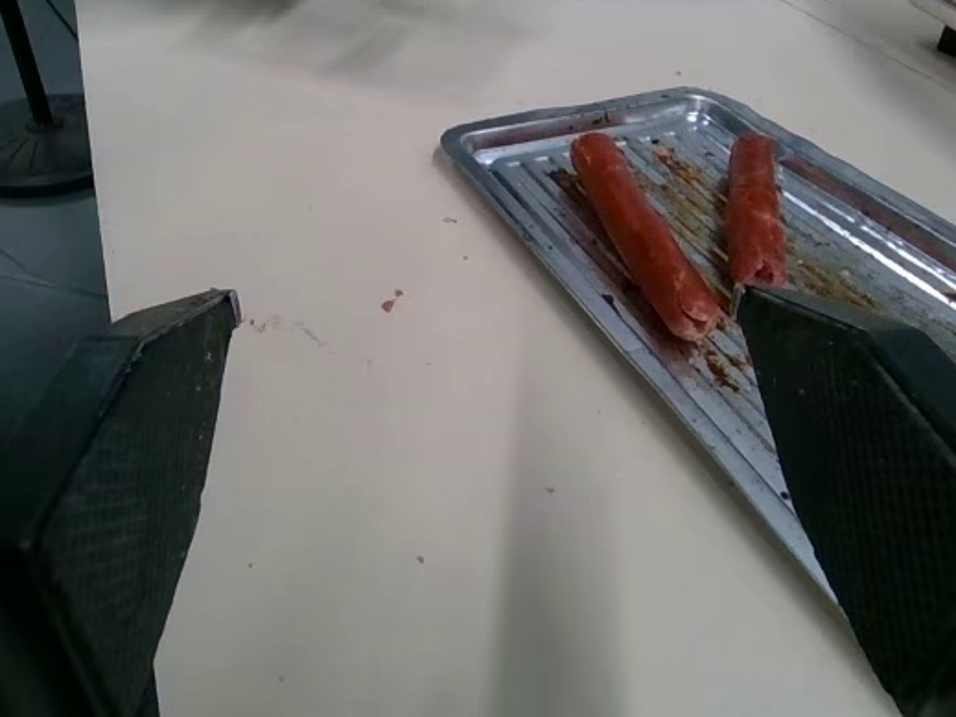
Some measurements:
Q: Tell me if the sausage at [675, 288] would slide into a 30mm opening without touching the sides.
(1) No
(2) Yes
A: (2)
Q: Please estimate how far the silver tray at [866, 247] lies from the sausage at [675, 288].
(1) 92mm
(2) 59mm
A: (1)
Q: Quick one: depth of the sausage at [675, 288]?
(1) 202mm
(2) 388mm
(3) 746mm
(4) 105mm
A: (1)
